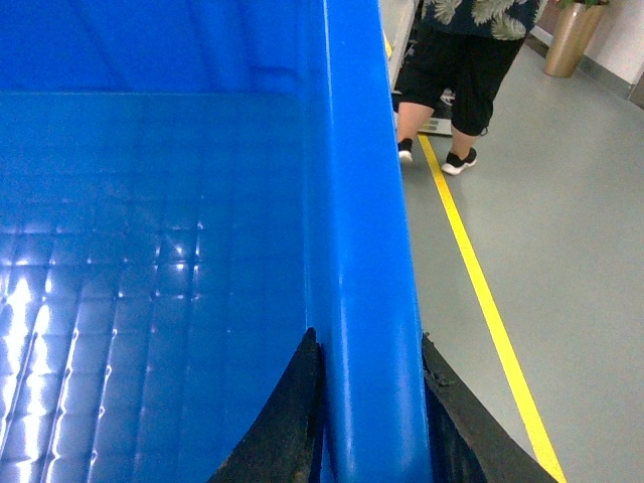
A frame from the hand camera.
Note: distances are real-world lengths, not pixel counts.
Please estimate how far the point at (545, 459) lies from the point at (68, 389).
122.7 centimeters.
Compute the depth of the point at (186, 232) in camera coordinates.
24.3 centimeters.
Work out whether the point at (329, 56) or the point at (68, 389) is the more distant one.
The point at (68, 389).
how far between the point at (269, 302) and the point at (83, 306)
10.6 centimeters.
From this vantage point, how far off is the point at (269, 302)?
23.0 centimeters.
Tell me the distance from the viewpoint to the point at (545, 459).
107.6 centimeters.
Which is closest to the camera between the point at (377, 299) and the point at (83, 306)?
The point at (377, 299).
